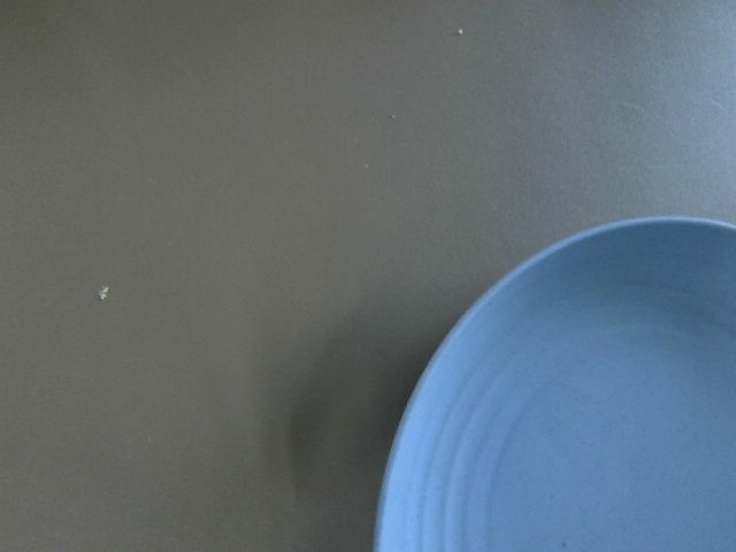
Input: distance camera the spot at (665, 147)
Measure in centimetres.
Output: 23.4 cm
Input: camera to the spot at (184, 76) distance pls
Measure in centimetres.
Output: 20.1 cm
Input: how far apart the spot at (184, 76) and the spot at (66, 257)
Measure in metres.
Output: 0.079 m
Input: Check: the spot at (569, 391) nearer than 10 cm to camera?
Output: no
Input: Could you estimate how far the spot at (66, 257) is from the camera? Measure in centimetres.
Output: 18.3 cm
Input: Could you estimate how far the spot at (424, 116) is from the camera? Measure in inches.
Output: 8.5 in
